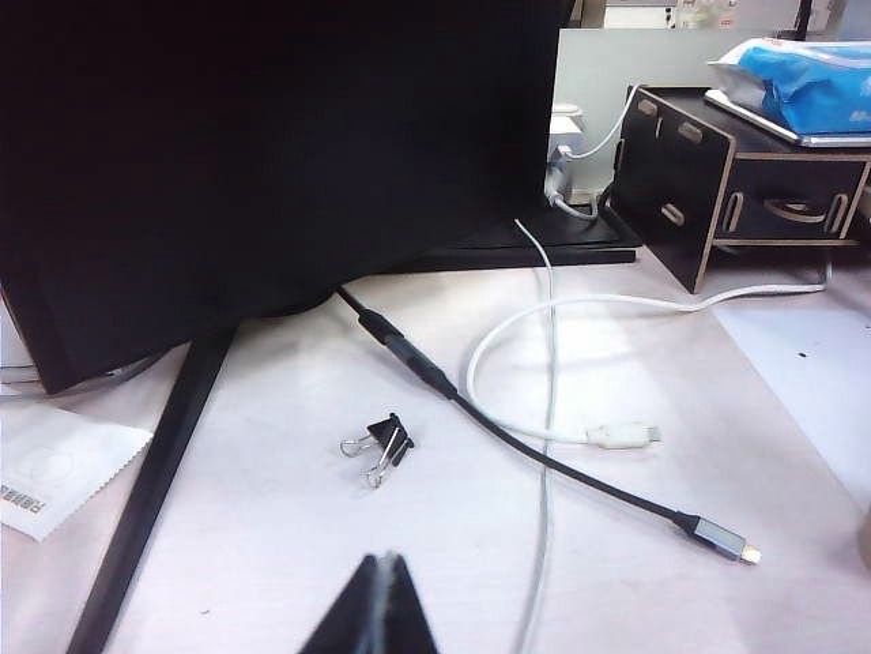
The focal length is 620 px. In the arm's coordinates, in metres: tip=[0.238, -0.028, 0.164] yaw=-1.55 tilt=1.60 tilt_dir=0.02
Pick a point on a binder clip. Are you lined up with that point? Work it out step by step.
Binder clip: pixel (388, 435)
Where the gripper would land, going straight down: below the image
Gap right in the image ≈ -0.019 m
Gap up in the image ≈ 0.184 m
Image right, in the arm's axes = (cos(yaw), sin(yaw)) = (cos(-1.55), sin(-1.55)) = (0.021, -1.000)
Image up, in the arm's axes = (-sin(yaw), cos(yaw)) = (1.000, 0.021)
Move = gap right × image right + gap up × image up = -0.019 × (0.021, -1.000) + 0.184 × (1.000, 0.021) = (0.184, 0.023) m
Target = tip + move = (0.238, -0.028) + (0.184, 0.023) = (0.422, -0.005) m
Distance to move = √(0.184² + 0.023²) = 0.185 m
Lined up (within 0.02 m)? 0.185 ≥ 0.02, so no
